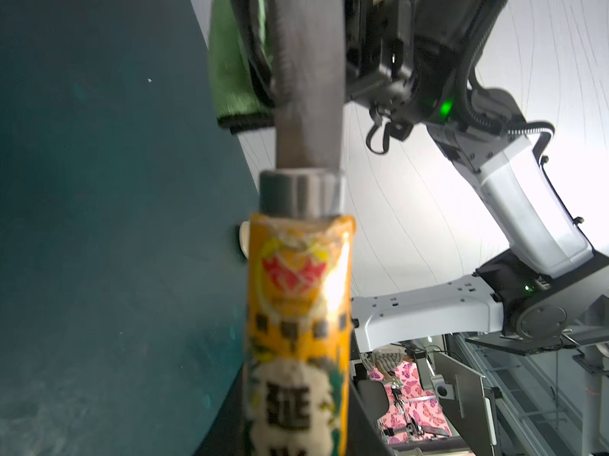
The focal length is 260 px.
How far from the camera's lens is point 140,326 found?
0.636 ft

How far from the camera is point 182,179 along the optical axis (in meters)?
0.30

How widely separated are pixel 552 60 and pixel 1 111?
2.683 ft

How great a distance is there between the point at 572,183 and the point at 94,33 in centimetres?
88.8

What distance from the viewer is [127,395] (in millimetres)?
171

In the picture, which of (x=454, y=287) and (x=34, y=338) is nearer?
(x=34, y=338)

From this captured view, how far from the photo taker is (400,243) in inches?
26.67

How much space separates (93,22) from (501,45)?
2.240ft

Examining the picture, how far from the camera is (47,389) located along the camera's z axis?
0.13m

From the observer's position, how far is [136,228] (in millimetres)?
212

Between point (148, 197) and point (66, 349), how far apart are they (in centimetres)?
13.2

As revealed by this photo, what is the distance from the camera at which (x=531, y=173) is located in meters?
0.28

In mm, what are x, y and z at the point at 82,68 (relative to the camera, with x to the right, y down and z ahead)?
(-180, -121, 194)

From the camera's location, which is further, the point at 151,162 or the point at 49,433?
the point at 151,162

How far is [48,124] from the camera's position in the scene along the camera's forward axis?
15.8cm

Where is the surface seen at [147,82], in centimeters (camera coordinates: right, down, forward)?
(-17.8, -15.5, 27.7)
